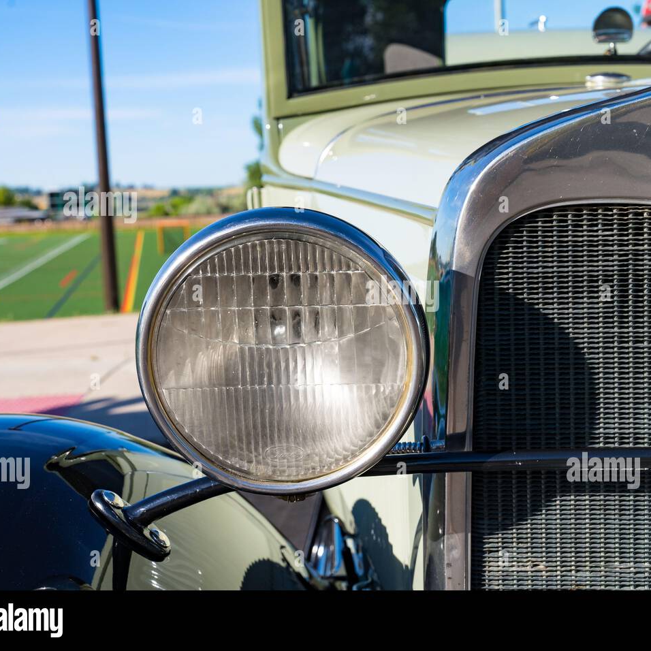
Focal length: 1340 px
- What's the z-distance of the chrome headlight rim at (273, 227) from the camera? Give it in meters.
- 1.08 meters
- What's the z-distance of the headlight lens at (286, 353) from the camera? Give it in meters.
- 1.11 meters
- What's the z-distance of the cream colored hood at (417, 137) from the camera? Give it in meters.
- 1.54 meters
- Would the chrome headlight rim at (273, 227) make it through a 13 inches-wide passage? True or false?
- true
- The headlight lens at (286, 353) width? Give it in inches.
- 9 inches
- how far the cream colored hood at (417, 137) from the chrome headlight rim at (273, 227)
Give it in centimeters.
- 50 centimeters
